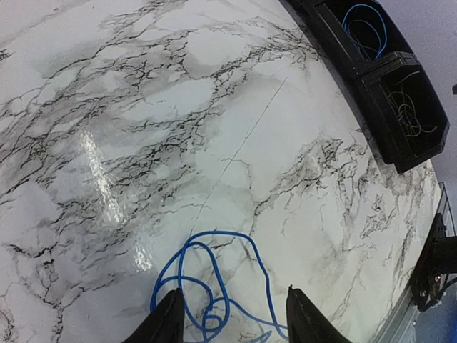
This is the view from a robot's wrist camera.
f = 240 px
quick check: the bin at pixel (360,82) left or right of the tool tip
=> Right, as far as I can tell.
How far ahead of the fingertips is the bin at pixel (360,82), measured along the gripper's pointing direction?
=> About 0.198 m along the axis.
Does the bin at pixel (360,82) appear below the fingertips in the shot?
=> No.
